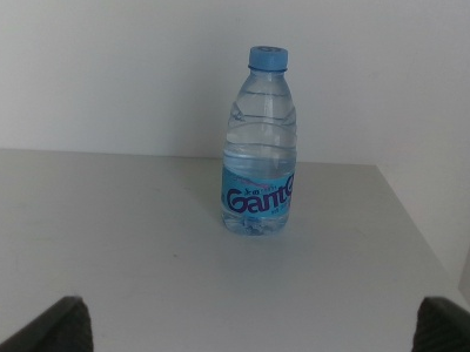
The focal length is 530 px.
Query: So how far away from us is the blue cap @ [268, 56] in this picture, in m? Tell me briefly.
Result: From the lens, the blue cap @ [268, 56] is about 0.459 m away.
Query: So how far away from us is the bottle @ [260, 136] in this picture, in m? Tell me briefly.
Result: From the lens, the bottle @ [260, 136] is about 0.470 m away.
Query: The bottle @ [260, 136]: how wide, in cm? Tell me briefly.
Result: Measured across, the bottle @ [260, 136] comes to 6.3 cm.
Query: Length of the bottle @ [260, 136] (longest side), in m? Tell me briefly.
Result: The longest measurement of the bottle @ [260, 136] is around 0.170 m.
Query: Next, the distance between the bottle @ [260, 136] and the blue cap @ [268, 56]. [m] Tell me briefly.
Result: The estimated distance from the blue cap @ [268, 56] to the bottle @ [260, 136] is 0.069 m.
